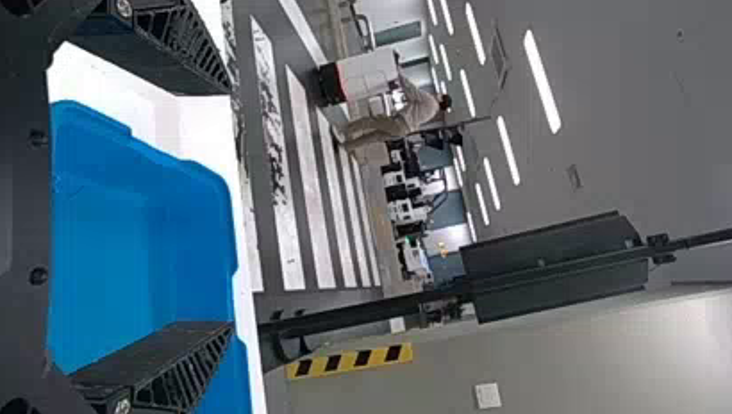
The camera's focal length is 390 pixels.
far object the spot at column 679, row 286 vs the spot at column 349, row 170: The spot at column 349, row 170.
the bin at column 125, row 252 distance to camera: 0.4 m.
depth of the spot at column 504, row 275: 1.6 m.
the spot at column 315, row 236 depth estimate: 3.6 m.
